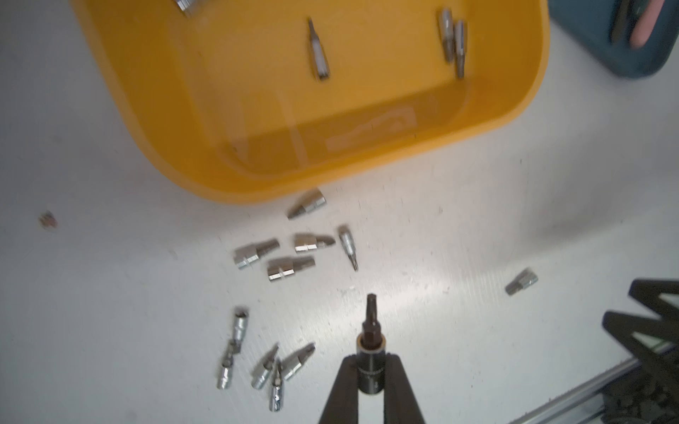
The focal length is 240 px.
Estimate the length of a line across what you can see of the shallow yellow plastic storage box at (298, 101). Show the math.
Actual span ≈ 23.5 cm
Edge pixels: (115, 101), (529, 101)
Span in pixels = 529 - 115 = 414 px
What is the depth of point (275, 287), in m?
0.202
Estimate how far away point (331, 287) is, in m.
0.212
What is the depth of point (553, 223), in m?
0.255
